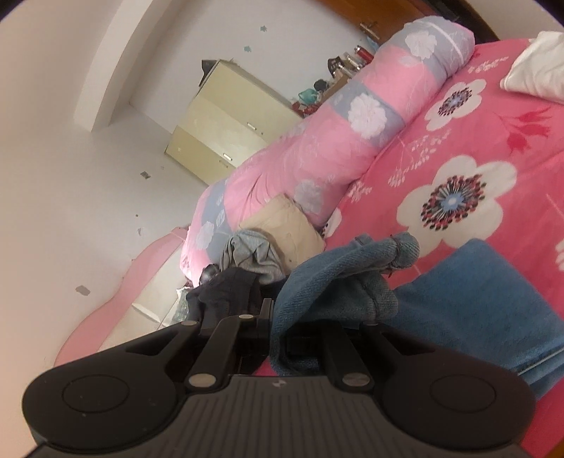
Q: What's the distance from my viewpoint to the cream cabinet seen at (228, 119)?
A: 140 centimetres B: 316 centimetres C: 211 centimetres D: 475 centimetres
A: C
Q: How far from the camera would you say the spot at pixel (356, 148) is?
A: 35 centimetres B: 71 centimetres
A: B
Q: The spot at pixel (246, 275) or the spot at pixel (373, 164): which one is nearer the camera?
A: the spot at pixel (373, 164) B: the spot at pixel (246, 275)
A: B
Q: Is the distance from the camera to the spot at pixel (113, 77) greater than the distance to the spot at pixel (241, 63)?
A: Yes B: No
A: B
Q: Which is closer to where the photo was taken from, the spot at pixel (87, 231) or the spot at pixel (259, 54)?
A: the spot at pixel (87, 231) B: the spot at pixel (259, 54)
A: A
